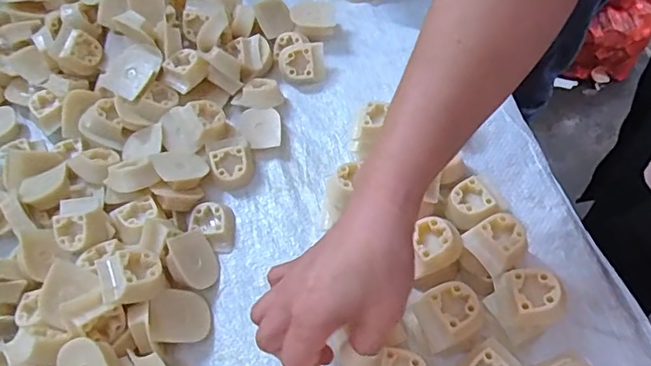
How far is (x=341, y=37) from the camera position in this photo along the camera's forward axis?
21.36 inches

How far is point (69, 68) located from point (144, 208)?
0.613 ft

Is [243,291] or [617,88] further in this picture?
[617,88]

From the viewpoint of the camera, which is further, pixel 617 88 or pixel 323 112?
pixel 617 88

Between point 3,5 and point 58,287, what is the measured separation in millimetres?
330

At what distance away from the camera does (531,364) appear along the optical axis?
1.191ft

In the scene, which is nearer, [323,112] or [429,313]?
[429,313]

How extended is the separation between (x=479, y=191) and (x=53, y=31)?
1.459 feet

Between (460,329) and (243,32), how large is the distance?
36.3 cm

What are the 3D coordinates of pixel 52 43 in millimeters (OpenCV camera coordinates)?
(-265, -135, 492)

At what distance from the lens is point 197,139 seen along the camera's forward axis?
0.448 m

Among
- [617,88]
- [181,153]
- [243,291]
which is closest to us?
[243,291]

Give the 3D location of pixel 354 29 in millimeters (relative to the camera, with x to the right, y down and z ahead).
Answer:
(32, -167, 554)

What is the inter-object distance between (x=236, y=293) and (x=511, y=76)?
259 millimetres

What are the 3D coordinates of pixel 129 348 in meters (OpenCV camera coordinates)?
(-0.142, 0.120, 0.367)

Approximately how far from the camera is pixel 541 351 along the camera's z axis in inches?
14.36

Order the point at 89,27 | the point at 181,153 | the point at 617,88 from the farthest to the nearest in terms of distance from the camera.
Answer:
the point at 617,88 > the point at 89,27 > the point at 181,153

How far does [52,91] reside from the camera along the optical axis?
19.22 inches

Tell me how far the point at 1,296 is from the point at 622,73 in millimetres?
1488

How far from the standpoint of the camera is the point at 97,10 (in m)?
0.517

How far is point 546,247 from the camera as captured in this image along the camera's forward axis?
0.408 m

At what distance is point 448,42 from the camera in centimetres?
27.9

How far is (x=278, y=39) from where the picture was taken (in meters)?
0.520
